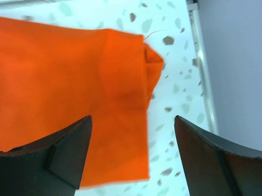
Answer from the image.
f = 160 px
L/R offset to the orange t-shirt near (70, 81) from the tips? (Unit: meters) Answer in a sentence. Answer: Centering the tool tip on the orange t-shirt near (70, 81) calls for a sideways translation of 0.082 m to the left.
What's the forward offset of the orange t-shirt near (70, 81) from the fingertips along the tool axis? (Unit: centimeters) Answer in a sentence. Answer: For the fingertips to be even with the orange t-shirt near (70, 81), the arm must advance 7.1 cm.
